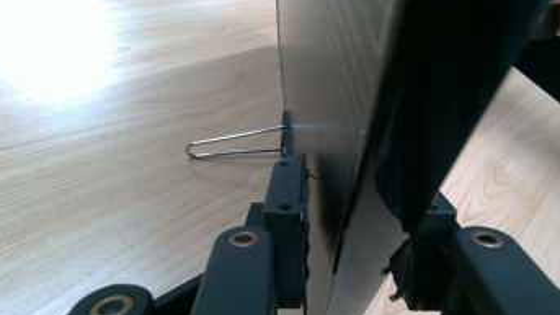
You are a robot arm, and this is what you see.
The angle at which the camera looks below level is 48°.
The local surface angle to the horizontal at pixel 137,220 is 0°.
